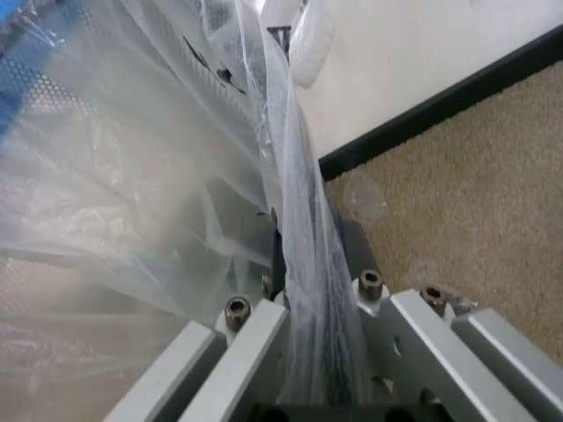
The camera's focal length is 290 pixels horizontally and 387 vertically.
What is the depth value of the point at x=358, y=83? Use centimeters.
About 45.5 centimeters
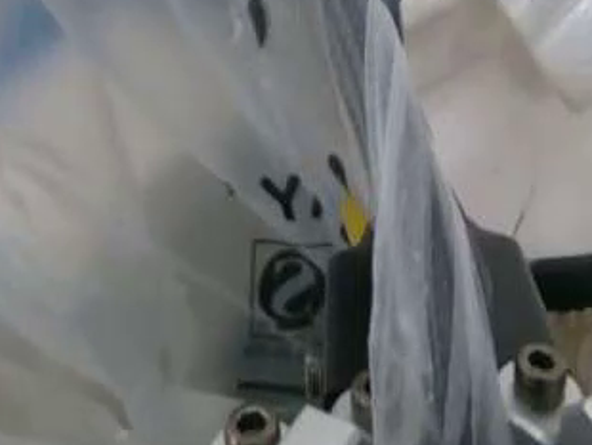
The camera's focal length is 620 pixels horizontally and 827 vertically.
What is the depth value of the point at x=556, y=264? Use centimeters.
About 55.0 centimeters
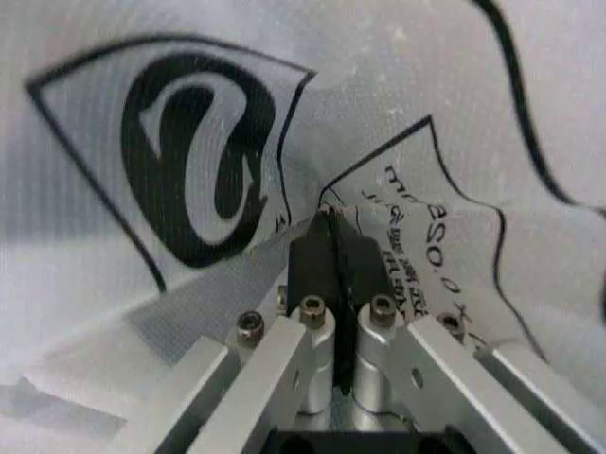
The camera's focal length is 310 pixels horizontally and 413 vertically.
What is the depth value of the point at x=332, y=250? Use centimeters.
About 12.2 centimeters
